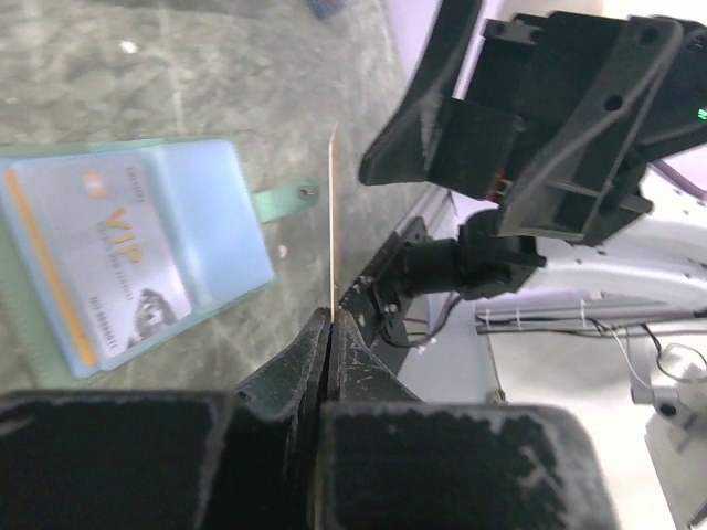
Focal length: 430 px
The spot at (485, 356) appears at a camera distance of 878 millimetres.
Of the spot at (95, 269) and the spot at (115, 432), the more distant from the viewpoint is the spot at (95, 269).
Comparing the spot at (367, 53) and the spot at (456, 118), the smaller distance from the camera belongs to the spot at (456, 118).
The Euclidean distance from the spot at (95, 269) to the spot at (456, 118) measures 200 millimetres.
